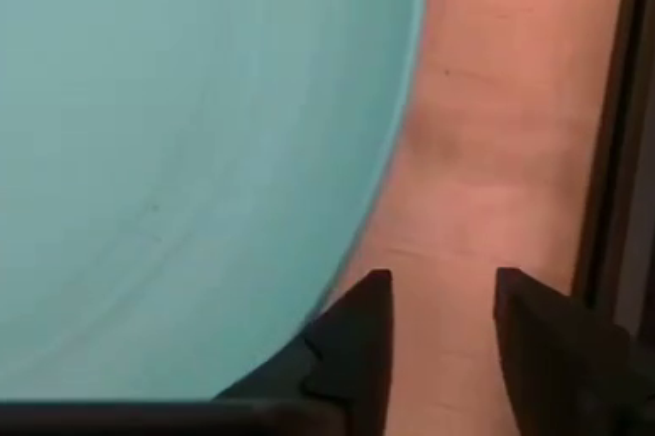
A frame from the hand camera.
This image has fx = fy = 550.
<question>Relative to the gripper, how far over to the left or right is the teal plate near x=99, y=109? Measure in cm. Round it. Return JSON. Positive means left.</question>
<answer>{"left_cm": 8}</answer>
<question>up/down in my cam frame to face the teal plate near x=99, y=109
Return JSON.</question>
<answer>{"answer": "up"}</answer>
